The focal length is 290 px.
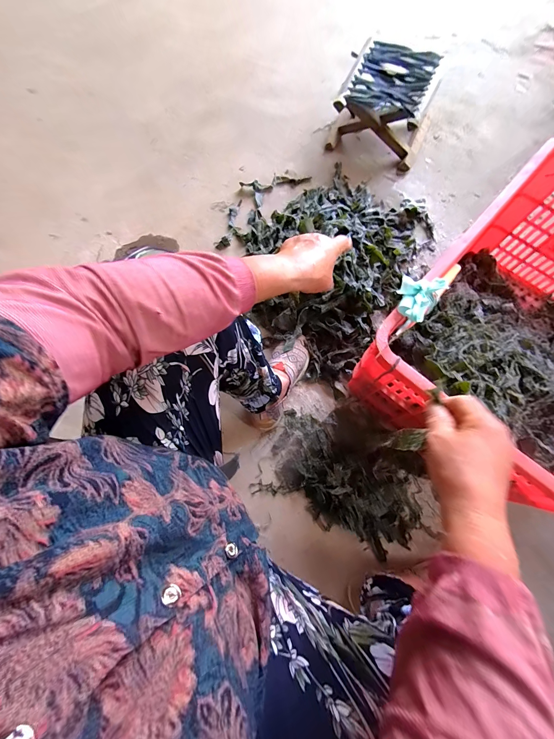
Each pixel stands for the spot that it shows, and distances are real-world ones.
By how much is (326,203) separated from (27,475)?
33.08 inches

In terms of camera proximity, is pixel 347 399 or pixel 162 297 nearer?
pixel 162 297

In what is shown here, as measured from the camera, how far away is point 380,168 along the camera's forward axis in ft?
2.752

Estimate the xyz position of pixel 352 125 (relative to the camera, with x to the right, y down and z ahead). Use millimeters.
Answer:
(219, -705, 825)

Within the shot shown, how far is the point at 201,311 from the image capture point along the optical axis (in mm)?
265

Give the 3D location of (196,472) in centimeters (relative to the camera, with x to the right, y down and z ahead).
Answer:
(-8.4, 10.8, 30.0)

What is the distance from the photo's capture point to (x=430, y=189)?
2.665ft

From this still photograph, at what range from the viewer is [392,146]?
2.797 ft

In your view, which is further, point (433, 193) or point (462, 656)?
point (433, 193)

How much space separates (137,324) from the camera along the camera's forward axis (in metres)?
0.237

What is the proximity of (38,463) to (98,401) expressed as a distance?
0.567ft

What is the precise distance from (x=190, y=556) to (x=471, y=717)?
197mm

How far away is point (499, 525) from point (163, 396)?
32.6cm

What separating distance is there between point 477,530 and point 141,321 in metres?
0.296

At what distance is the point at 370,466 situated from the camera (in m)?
0.584

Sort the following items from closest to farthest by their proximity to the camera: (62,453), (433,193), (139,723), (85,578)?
(139,723) → (85,578) → (62,453) → (433,193)

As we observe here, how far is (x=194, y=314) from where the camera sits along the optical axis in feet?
0.863

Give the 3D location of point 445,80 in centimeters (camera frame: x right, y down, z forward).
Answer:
(53.2, -91.5, 90.3)

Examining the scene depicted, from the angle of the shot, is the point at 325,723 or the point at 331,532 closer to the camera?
the point at 325,723

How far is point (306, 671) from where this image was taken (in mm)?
260

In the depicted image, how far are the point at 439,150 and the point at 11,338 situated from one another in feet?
3.740

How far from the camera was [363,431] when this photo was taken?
23.64 inches

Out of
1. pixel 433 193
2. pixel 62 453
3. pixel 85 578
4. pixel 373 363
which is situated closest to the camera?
pixel 85 578
